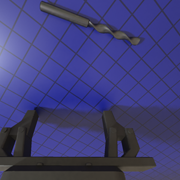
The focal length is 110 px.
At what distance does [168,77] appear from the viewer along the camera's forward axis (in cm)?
12.0

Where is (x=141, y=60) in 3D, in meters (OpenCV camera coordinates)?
(0.048, -0.028, 0.107)

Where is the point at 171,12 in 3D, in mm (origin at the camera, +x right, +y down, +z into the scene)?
(66, -63, 94)

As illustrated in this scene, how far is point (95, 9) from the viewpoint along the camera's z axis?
84 mm

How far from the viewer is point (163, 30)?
99mm

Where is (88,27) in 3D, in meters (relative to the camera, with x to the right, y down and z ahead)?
(-0.002, -0.051, 0.089)

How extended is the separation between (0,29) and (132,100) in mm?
140

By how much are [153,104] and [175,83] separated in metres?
0.030

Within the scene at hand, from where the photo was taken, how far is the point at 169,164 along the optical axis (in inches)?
7.57

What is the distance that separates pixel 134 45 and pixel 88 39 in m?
0.042

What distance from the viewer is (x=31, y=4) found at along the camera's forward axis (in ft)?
0.250

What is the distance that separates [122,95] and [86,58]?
57mm

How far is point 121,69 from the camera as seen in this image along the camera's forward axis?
0.108 meters

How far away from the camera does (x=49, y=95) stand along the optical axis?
0.357 feet

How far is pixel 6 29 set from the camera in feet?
0.261

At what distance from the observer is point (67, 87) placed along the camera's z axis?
0.354 feet
